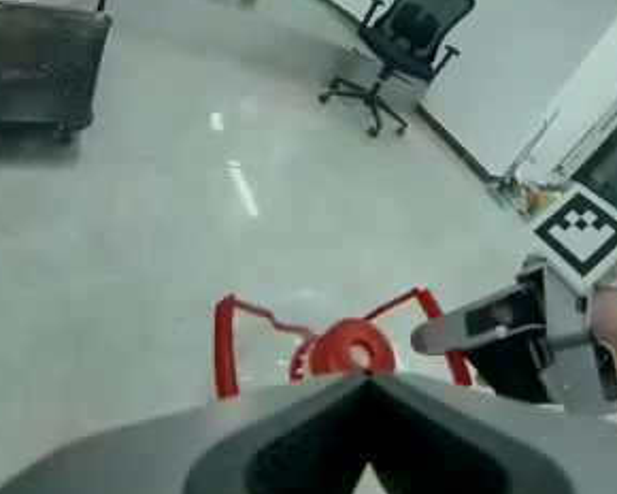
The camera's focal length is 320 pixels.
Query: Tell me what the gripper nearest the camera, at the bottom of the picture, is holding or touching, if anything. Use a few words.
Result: A red plastic-looking object with a round hub
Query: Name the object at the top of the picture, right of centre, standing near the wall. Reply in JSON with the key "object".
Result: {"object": "office chair"}
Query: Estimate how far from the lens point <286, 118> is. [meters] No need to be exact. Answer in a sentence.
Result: The depth is 1.6 metres.
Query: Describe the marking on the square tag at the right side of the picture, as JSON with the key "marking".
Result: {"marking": "black and white fiducial-style pattern with a black square border"}
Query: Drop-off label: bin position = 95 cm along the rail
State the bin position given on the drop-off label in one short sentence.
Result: The bin position is 95 cm along the rail.
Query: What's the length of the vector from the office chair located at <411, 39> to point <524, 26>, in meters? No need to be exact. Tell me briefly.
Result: Somewhere around 1.0 metres.
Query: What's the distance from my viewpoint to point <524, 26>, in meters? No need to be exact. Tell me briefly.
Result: Depth: 1.8 metres.
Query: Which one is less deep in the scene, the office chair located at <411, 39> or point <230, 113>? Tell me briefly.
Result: Point <230, 113>, it seems.
